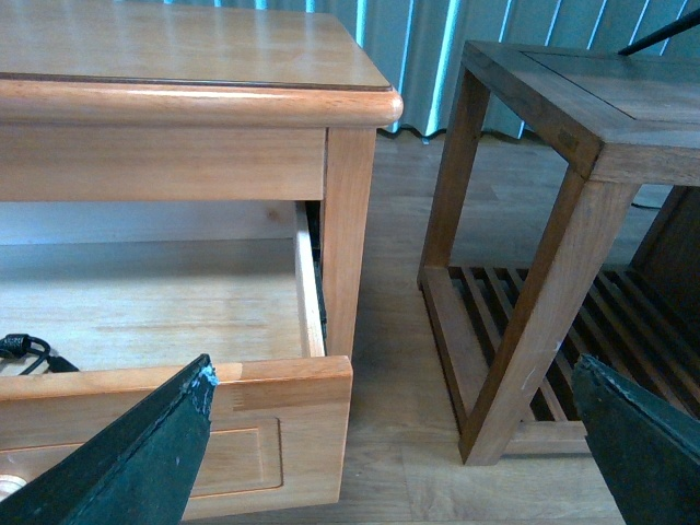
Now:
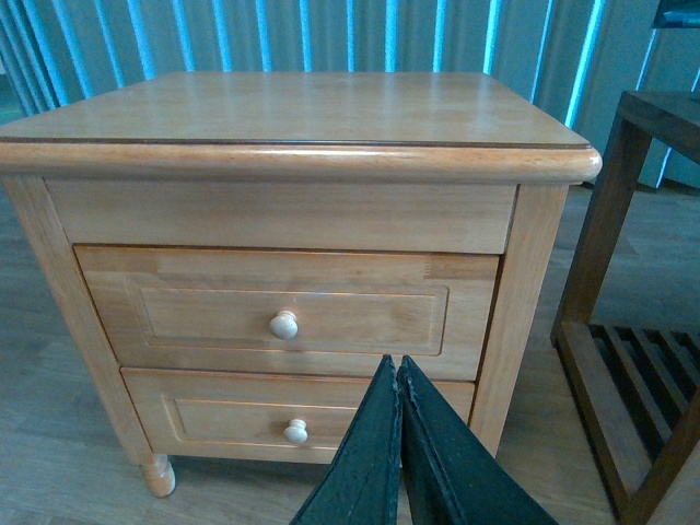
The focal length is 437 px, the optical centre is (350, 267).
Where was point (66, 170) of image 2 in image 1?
out of view
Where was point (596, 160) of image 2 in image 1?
[397, 103]
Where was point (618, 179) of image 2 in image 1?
[464, 129]
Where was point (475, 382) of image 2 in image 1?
hidden
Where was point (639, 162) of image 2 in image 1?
[481, 111]
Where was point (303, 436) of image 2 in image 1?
hidden
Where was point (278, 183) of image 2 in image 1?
[58, 126]
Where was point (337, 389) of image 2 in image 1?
hidden
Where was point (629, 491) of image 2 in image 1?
[468, 410]
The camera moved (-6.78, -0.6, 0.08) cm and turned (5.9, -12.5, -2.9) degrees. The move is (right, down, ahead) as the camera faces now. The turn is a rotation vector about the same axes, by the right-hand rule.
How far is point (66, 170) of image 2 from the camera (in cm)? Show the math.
In image 1: out of view, so can't triangulate
Depth ≈ 32.3 cm
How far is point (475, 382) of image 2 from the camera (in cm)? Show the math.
In image 1: hidden, so can't triangulate
Depth ≈ 44.3 cm
